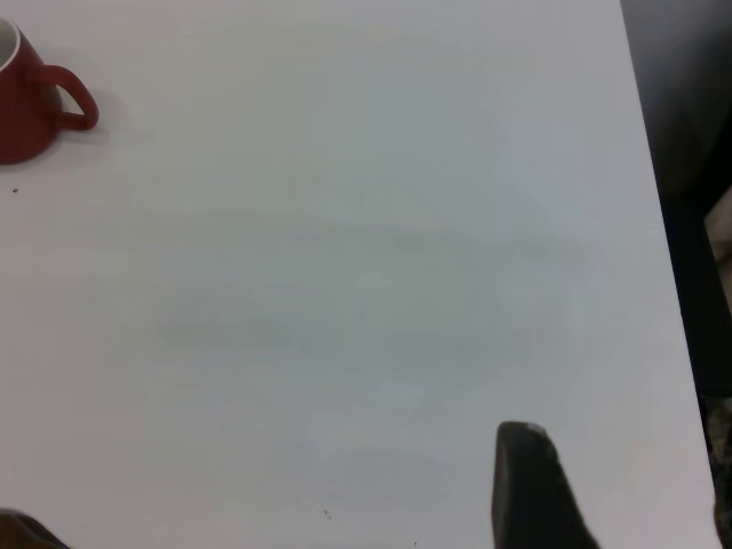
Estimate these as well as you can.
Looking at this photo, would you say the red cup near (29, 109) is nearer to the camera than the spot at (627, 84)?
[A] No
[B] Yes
B
